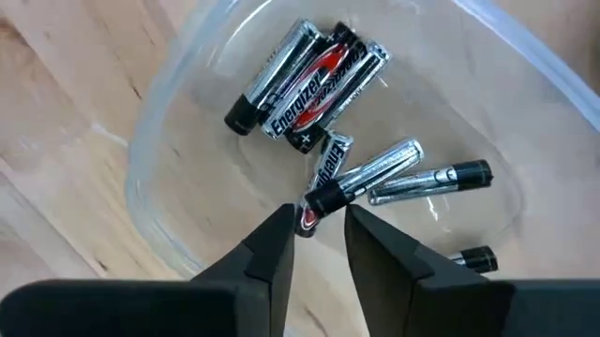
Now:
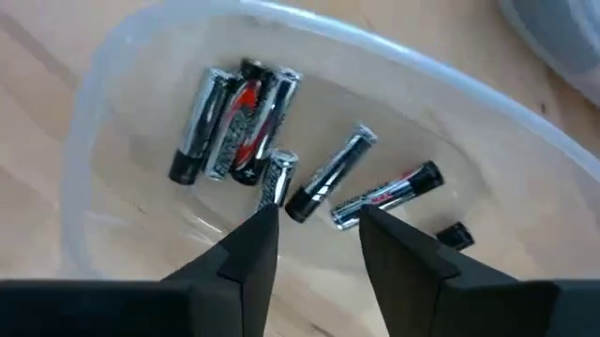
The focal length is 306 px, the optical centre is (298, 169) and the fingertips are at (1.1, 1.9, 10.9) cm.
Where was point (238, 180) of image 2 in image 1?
[292, 143]
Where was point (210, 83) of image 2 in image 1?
[299, 35]
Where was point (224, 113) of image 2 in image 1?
[302, 71]
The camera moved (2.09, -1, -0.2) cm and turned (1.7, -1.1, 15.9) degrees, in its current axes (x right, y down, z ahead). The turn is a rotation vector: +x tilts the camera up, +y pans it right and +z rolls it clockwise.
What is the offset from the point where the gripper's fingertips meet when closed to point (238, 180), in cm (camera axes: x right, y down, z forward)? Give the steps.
Match in image 1: (292, 143)
Lens distortion: small
Corrected for the turn = (292, 143) rotated by (-1.7, 1.1, -15.9) degrees = (292, 154)
Disparity in x = 292 − 238 = 54 px
Pixels from centre = 292 − 298 = -6 px
Depth = (focal length × move right − pixels from centre × move ahead) / disparity = (306 × 2.09 − (-6) × (-0.2)) / 54 = (639.54 − 1.2) / 54 = 638.34 / 54 = 11.8 cm
Right of the camera = (x − centre x) × depth / focal length = (238 − 298) × 11.8 / 306 = -2.3 cm
Down from the camera = (y − centre y) × depth / focal length = (180 − 169) × 11.8 / 306 = 0.4 cm
From the fingertips = (right, down, depth) − fingertips = (-2.3, 0.4, 11.8) − (1.1, 1.9, 10.9) = (-3.4, -1.5, 0.9) cm
Between the fingers? maybe
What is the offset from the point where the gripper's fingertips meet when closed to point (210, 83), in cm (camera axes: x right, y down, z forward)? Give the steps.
Match in image 1: (299, 35)
Lens distortion: small
Corrected for the turn = (299, 35) rotated by (-1.7, 1.1, -15.9) degrees = (270, 50)
Disparity in x = 270 − 210 = 60 px
Pixels from centre = 270 − 298 = -28 px
Depth = (focal length × move right − pixels from centre × move ahead) / disparity = (306 × 2.09 − (-28) × (-0.2)) / 60 = (639.54 − 5.6) / 60 = 633.94 / 60 = 10.6 cm
Right of the camera = (x − centre x) × depth / focal length = (210 − 298) × 10.6 / 306 = -3.0 cm
Down from the camera = (y − centre y) × depth / focal length = (83 − 169) × 10.6 / 306 = -3.0 cm
From the fingertips = (right, down, depth) − fingertips = (-3.0, -3.0, 10.6) − (1.1, 1.9, 10.9) = (-4.1, -4.9, -0.3) cm
Between the fingers? no
